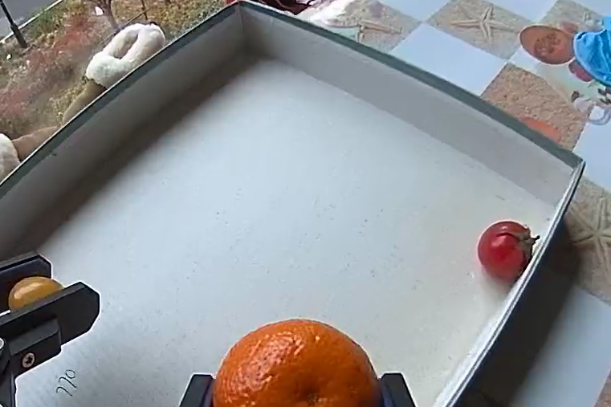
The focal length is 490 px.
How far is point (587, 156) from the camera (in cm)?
22.9
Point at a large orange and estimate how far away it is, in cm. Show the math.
Pixel: (295, 389)
Opposite edges: (213, 402), (380, 402)
Span in the image = 380 - 213 = 167 px
Actual span ≈ 3.6 cm
Depth = focal length · actual span / span in the image = 490 · 3.6 / 167 = 10.6 cm
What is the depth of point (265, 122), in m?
0.250
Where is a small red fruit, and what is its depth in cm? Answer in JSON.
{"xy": [505, 248], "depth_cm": 18.2}
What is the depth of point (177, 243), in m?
0.216
